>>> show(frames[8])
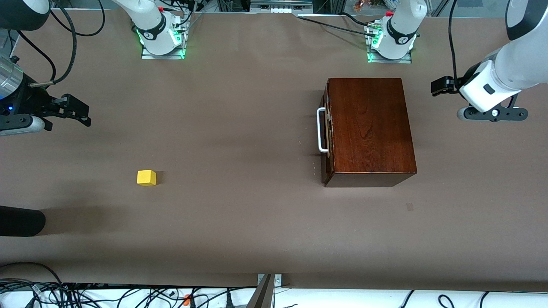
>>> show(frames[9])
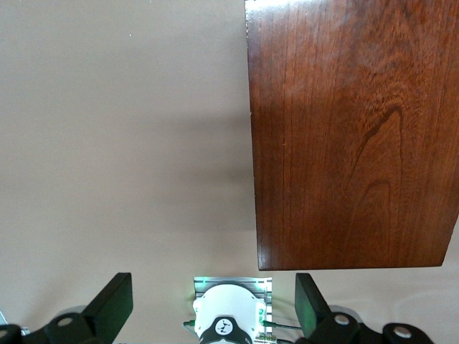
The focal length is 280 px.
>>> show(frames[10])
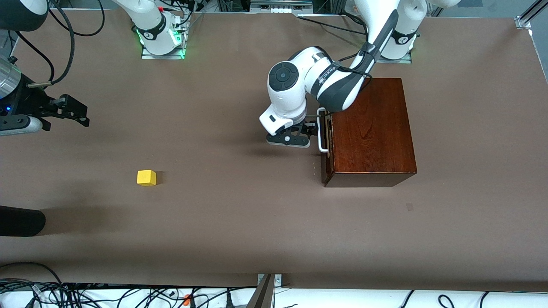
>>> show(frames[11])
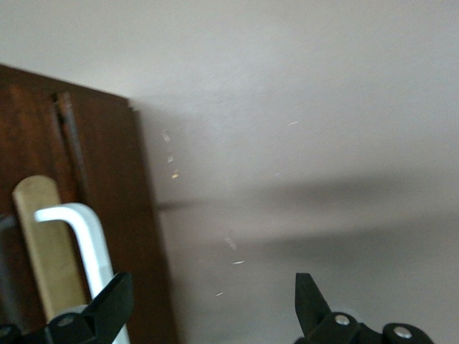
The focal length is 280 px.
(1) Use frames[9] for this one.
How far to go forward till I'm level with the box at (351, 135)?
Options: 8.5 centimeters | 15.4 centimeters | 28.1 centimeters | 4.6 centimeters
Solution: 15.4 centimeters
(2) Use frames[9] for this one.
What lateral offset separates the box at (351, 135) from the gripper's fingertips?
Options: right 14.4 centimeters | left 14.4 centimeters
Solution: right 14.4 centimeters
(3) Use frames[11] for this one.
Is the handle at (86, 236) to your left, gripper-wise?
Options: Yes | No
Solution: Yes
